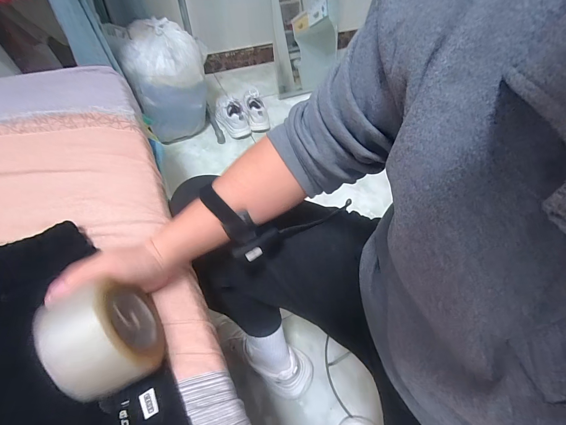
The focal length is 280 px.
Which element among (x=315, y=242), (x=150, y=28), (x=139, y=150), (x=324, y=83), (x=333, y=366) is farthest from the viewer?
(x=150, y=28)

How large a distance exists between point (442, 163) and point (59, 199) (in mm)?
478

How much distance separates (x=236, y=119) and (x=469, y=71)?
3.615 ft

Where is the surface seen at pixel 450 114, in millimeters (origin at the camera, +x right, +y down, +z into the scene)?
(95, -55, 160)

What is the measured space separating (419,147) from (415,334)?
0.15 meters

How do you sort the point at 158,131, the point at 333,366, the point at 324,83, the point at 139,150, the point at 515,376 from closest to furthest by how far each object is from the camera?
the point at 515,376 < the point at 324,83 < the point at 139,150 < the point at 333,366 < the point at 158,131

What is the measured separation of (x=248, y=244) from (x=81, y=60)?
0.85 m

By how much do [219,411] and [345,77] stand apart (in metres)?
0.38

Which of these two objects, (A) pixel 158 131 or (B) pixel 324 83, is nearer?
(B) pixel 324 83

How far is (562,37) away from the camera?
0.12 m

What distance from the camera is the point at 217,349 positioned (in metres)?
0.36

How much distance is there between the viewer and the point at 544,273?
15.4 cm

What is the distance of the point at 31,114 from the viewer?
0.47m

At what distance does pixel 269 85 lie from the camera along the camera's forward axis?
57.06 inches

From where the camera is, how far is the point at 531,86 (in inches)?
4.87

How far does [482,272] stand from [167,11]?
1.64 m

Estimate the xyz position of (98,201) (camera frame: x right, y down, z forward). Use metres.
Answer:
(-0.270, -0.015, 0.413)

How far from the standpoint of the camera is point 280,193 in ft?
1.12

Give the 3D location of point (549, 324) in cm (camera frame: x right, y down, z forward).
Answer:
(14.5, 6.1, 15.4)

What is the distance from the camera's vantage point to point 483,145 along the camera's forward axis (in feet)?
0.53

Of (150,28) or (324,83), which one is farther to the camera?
(150,28)

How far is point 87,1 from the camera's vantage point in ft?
2.61

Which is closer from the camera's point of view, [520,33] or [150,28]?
[520,33]
